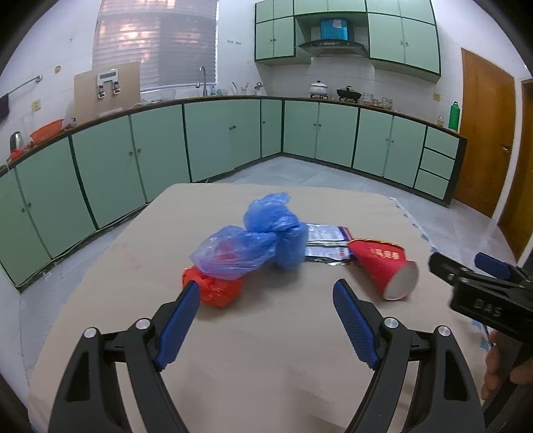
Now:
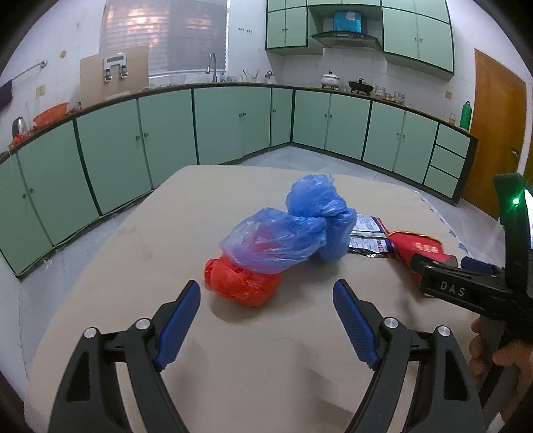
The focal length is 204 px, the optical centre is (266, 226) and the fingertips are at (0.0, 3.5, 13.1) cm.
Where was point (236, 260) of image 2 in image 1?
[201, 269]
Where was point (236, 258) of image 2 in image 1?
[201, 268]
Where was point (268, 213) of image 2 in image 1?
[228, 230]
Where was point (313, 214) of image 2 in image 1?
[265, 229]
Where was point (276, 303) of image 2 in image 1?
[240, 305]
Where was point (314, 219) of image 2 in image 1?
[264, 234]
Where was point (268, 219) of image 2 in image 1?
[227, 235]
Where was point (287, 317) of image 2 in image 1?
[247, 317]
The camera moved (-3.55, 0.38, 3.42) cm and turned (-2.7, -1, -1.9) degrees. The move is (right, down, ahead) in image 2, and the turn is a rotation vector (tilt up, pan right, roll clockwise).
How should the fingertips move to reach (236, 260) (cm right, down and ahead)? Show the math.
Match in image 1: (201, 269)
Lens distortion: too large to triangulate
Depth by eye ~ 14.6 cm
Right of the camera = (x - centre x) * depth / focal length = (236 - 266) * 14.6 / 204 = -2.1 cm
Down from the camera = (y - centre y) * depth / focal length = (260 - 226) * 14.6 / 204 = 2.4 cm
From the fingertips = (right, down, depth) - fingertips = (-2.1, 2.4, 14.6) - (0.0, 3.5, 13.1) = (-2.1, -1.1, 1.5) cm
If I closed now, would that point be between the fingertips? no
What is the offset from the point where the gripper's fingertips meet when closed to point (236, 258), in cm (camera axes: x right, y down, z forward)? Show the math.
Match in image 1: (201, 268)
Lens distortion: too large to triangulate
Depth by eye ~ 14.6 cm
Right of the camera = (x - centre x) * depth / focal length = (236 - 266) * 14.6 / 204 = -2.1 cm
Down from the camera = (y - centre y) * depth / focal length = (258 - 226) * 14.6 / 204 = 2.3 cm
From the fingertips = (right, down, depth) - fingertips = (-2.1, 2.3, 14.6) - (0.0, 3.5, 13.1) = (-2.1, -1.2, 1.5) cm
If I closed now, would that point be between the fingertips? no
